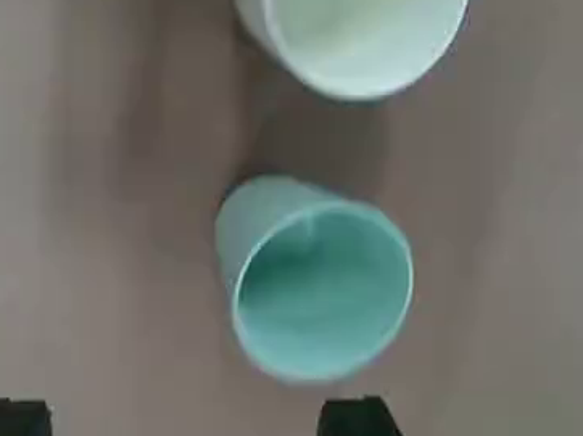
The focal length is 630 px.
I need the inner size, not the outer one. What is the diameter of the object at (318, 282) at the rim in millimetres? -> 70
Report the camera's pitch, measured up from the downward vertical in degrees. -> 27
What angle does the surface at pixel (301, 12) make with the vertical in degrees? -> 86
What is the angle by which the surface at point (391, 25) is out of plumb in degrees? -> 4
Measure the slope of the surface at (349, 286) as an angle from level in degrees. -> 85
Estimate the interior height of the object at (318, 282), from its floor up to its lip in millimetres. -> 82
